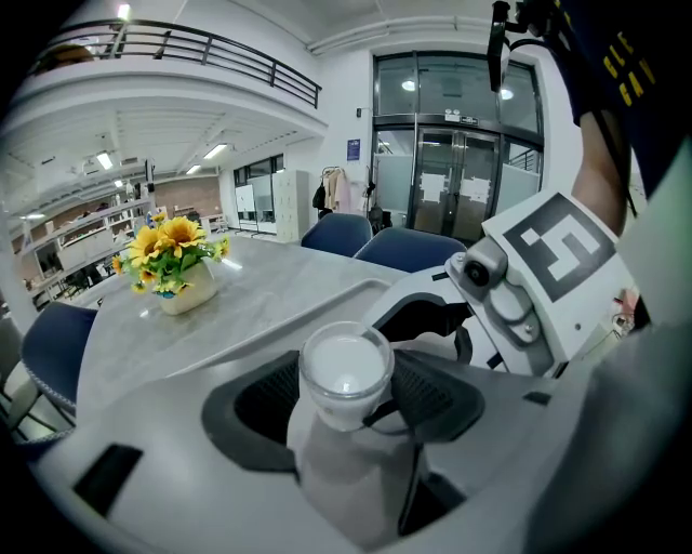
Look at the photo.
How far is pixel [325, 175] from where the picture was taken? 3.06 m.
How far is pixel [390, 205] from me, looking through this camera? 3.42 m.
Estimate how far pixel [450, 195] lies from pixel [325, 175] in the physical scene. 2.56 m.
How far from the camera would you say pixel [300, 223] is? 3.94 m.
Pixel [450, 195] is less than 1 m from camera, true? No.
